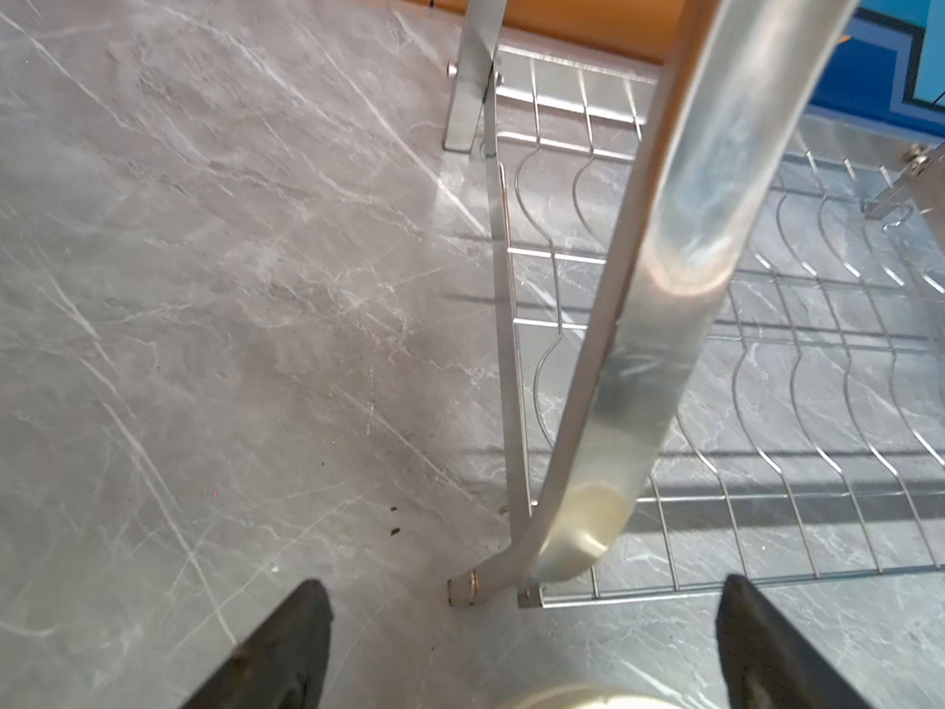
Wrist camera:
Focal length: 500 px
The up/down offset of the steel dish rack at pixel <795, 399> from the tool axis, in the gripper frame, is 107 mm down.
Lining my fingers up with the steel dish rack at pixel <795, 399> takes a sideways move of 177 mm right.
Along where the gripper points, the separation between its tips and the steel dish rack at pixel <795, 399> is 212 mm.
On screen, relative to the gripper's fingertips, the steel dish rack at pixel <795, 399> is higher.
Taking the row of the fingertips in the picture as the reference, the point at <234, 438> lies above it.
